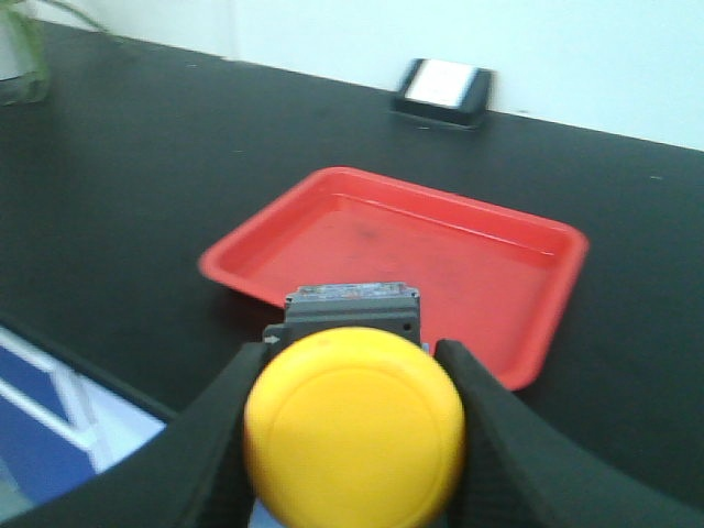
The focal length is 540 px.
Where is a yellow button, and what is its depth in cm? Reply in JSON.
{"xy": [355, 417], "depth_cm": 8.7}
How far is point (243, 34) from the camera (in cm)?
115.8
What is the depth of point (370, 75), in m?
1.046
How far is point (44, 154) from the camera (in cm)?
81.4
